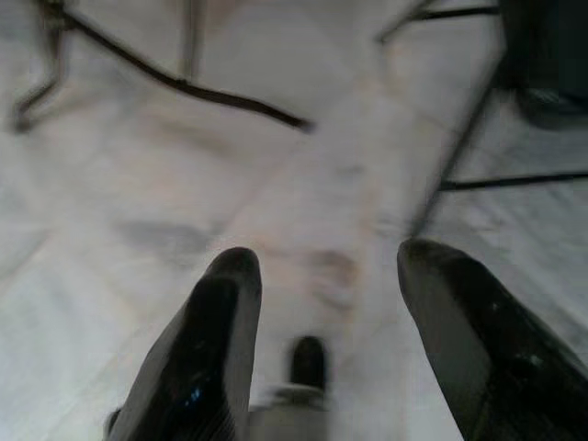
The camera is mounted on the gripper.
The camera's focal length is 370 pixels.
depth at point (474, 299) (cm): 6.7
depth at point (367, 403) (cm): 61.8
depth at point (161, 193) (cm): 74.6
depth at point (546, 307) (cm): 63.7
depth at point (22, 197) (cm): 77.4
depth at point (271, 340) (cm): 64.6
